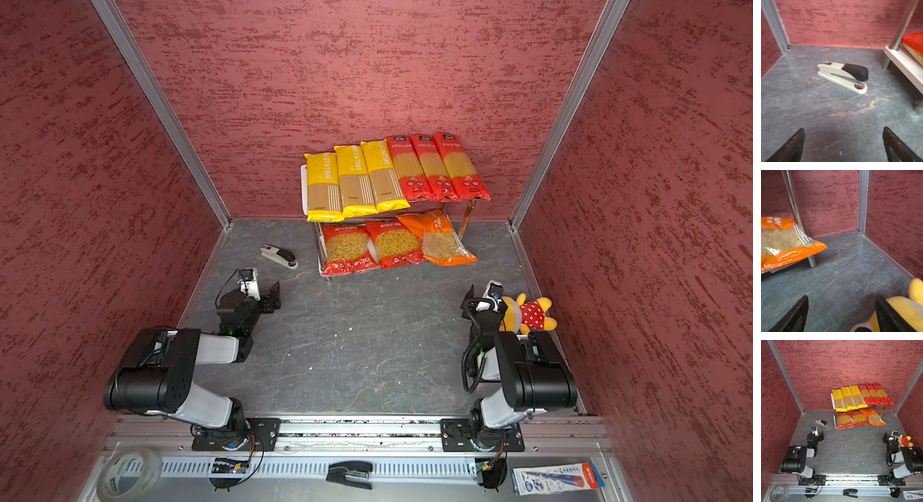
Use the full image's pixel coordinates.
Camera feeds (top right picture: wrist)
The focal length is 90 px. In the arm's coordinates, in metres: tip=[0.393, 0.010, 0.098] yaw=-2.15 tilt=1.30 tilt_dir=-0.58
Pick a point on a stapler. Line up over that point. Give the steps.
Stapler: at (841, 75)
Where the gripper would land: (842, 153)
Gap right in the picture ≈ -0.002 m
Gap up in the picture ≈ 0.148 m
Picture right, in the arm's axes = (cos(yaw), sin(yaw)) = (cos(-2.15), sin(-2.15)) = (-0.547, -0.837)
Picture up, in the arm's axes = (-sin(yaw), cos(yaw)) = (0.837, -0.547)
Move = gap right × picture right + gap up × picture up = -0.002 × (-0.547, -0.837) + 0.148 × (0.837, -0.547) = (0.125, -0.079) m
New position = tip + move = (0.393, 0.010) + (0.125, -0.079) = (0.518, -0.069) m
Length of the move = √(0.125² + (-0.079)²) = 0.148 m
Lined up to begin with (within 0.02 m)? 0.148 ≥ 0.02, so no
